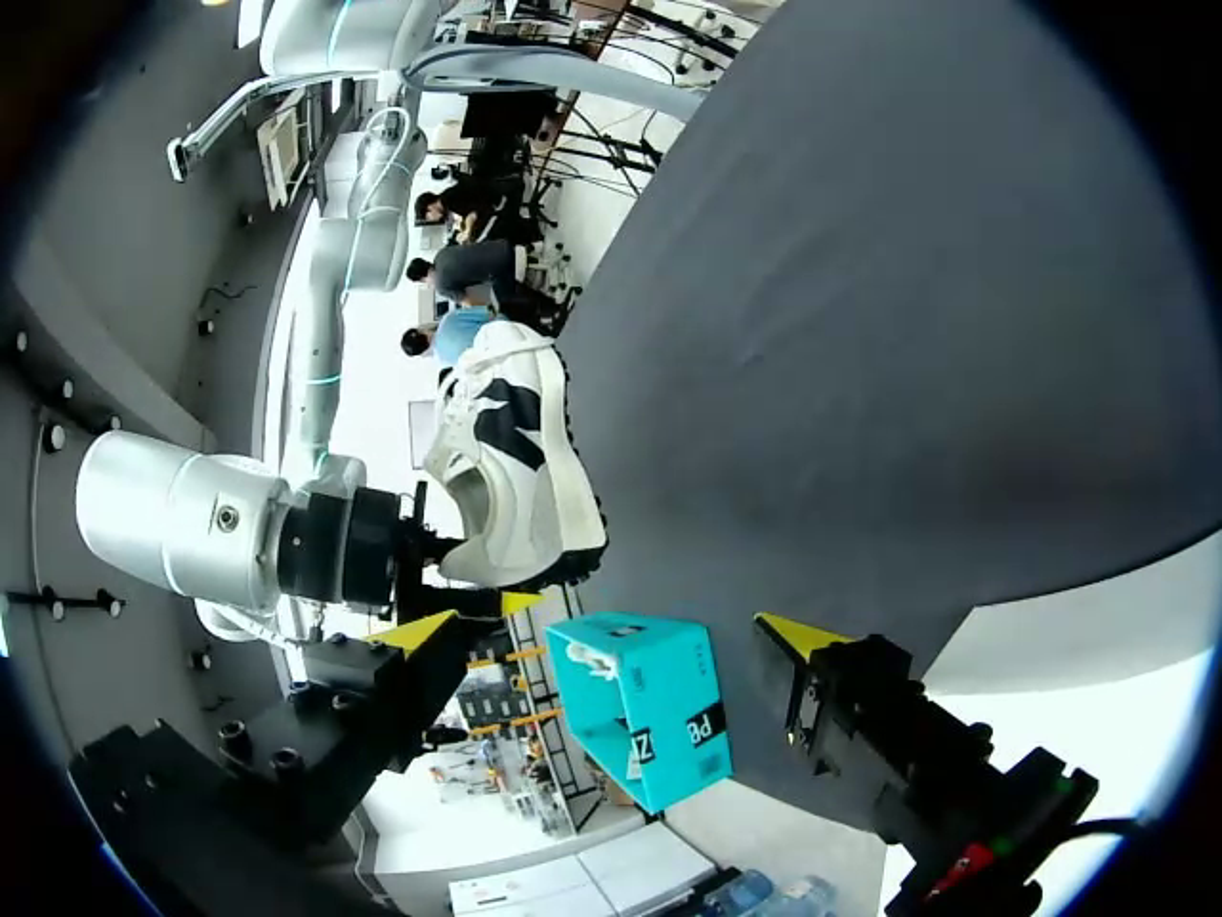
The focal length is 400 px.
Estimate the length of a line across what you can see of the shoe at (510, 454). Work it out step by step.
True span ~ 12.5 cm
Endpoints: (427, 467), (572, 446)
Apparent span = sqrt((572 - 427)**2 + (467 - 446)**2) = 147 px
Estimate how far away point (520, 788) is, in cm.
267.5
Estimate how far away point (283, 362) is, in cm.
258.5
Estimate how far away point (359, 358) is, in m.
3.179
